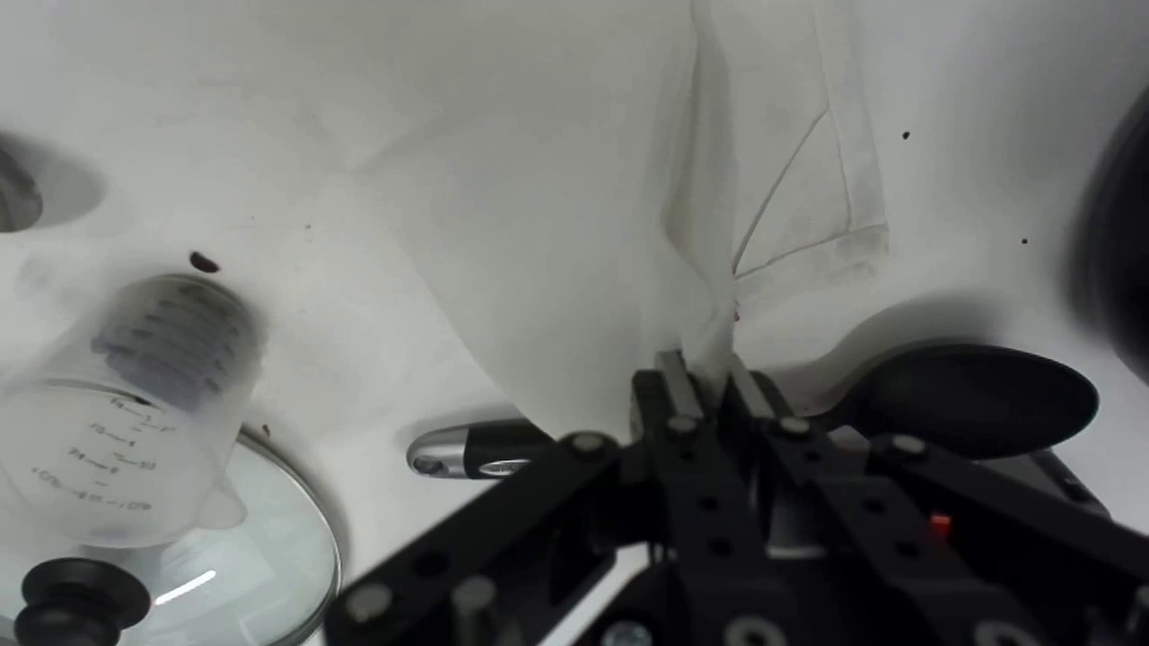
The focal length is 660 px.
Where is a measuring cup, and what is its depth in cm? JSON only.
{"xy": [121, 406], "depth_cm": 22.8}
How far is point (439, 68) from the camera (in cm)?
25.3
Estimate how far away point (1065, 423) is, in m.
0.334
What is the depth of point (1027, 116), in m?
0.293
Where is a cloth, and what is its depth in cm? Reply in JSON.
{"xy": [584, 164], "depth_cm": 27.4}
